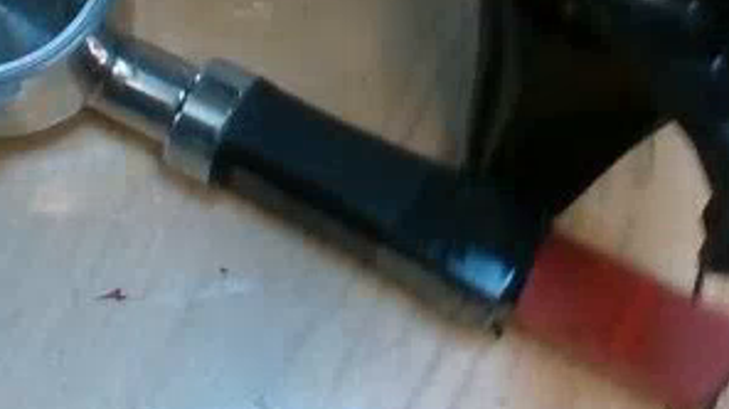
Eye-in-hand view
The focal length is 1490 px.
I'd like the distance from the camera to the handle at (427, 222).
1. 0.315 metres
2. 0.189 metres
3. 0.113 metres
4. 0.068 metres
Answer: 1. 0.315 metres
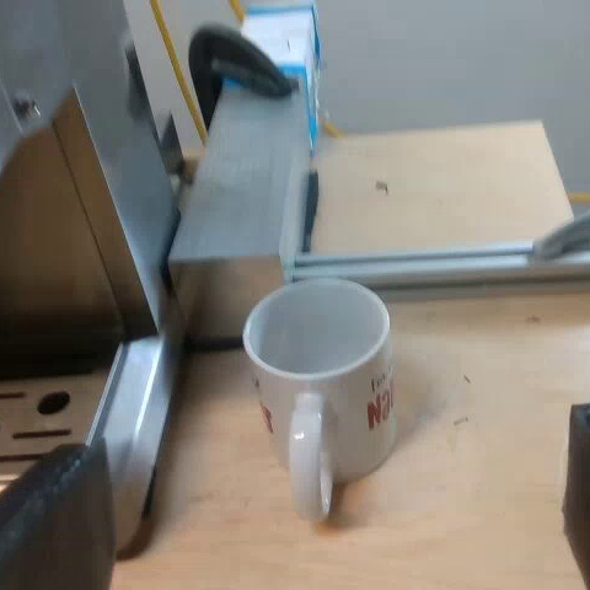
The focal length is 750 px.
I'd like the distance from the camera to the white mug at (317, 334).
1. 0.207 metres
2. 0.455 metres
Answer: 2. 0.455 metres
